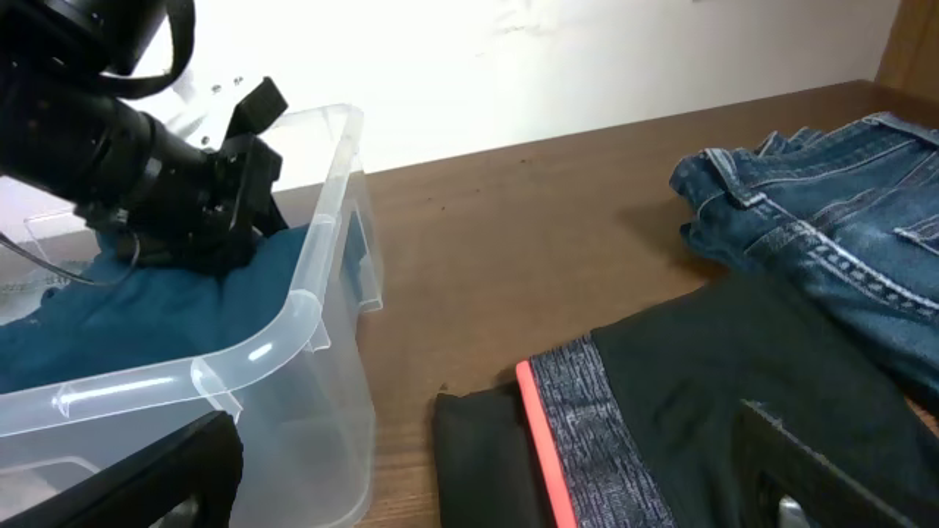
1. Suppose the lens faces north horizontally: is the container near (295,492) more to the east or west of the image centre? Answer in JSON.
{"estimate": "west"}
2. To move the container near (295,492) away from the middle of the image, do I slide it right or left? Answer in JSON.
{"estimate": "left"}
